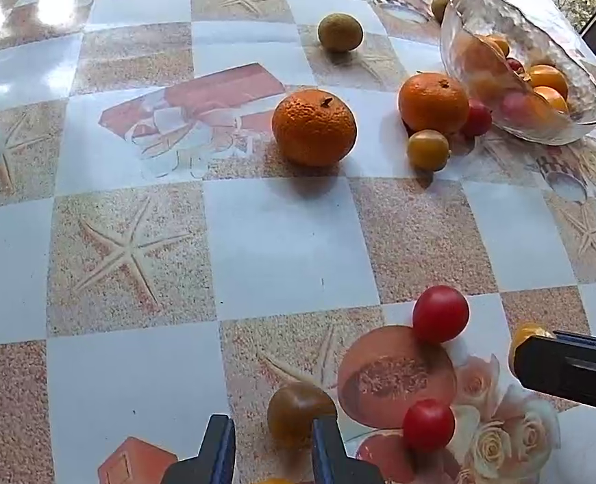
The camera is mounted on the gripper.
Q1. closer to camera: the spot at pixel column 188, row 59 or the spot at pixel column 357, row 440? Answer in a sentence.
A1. Of the spot at pixel column 188, row 59 and the spot at pixel column 357, row 440, nearest the camera position is the spot at pixel column 357, row 440.

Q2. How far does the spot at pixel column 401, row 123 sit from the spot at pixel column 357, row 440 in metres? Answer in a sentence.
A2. The 3D distance between the spot at pixel column 357, row 440 and the spot at pixel column 401, row 123 comes to 0.167 m.

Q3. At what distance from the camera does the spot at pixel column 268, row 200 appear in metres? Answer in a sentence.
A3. The camera is separated from the spot at pixel column 268, row 200 by 0.181 m.

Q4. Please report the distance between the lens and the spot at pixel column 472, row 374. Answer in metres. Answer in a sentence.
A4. The spot at pixel column 472, row 374 has a depth from the camera of 0.164 m.

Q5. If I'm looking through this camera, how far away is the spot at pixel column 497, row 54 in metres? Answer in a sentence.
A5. The photo places the spot at pixel column 497, row 54 at a depth of 0.198 m.

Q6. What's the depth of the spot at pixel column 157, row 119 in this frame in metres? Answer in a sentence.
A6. The spot at pixel column 157, row 119 sits 0.192 m from the camera.

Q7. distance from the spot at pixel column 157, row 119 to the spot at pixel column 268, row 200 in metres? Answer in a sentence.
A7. The distance separating the spot at pixel column 157, row 119 and the spot at pixel column 268, row 200 is roughly 0.070 m.

